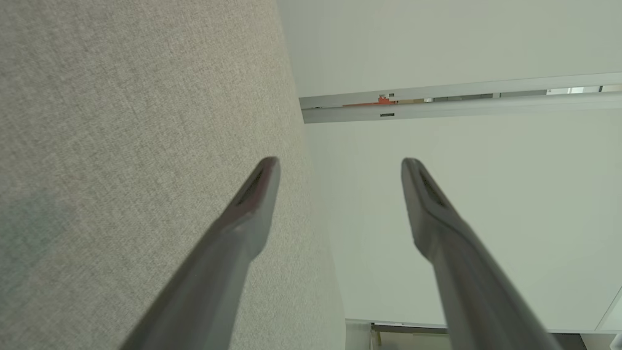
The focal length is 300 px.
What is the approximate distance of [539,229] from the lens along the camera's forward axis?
2.586 feet

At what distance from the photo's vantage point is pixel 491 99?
2.106 feet

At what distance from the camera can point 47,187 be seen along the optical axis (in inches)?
4.88

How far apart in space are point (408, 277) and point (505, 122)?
59.9 cm

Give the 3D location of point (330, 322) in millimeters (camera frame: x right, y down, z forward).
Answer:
(34, 251, 529)

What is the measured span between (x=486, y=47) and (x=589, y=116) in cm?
28.8

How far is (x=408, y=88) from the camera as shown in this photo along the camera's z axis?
2.197 ft

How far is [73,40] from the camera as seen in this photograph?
0.418 ft

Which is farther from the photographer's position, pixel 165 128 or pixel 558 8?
pixel 558 8

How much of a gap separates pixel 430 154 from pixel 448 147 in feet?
0.150

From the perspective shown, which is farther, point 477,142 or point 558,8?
point 477,142

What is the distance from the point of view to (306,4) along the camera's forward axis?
0.614 metres

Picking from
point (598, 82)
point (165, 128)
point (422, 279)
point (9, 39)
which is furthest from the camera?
point (422, 279)

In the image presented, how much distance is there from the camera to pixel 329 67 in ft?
2.240

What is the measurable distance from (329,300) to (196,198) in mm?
394

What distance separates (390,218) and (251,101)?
0.715 metres

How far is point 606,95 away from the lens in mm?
567

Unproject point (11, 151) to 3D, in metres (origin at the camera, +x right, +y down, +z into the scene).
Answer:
(-0.110, -0.009, 0.112)

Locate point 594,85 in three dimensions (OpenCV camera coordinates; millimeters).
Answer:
(602, -188, 567)

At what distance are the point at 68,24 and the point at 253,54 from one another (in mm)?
161

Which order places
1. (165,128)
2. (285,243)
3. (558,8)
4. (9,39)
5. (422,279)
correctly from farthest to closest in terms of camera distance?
(422,279) > (558,8) > (285,243) > (165,128) > (9,39)

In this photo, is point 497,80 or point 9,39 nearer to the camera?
point 9,39

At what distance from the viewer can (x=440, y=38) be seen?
59.2 cm
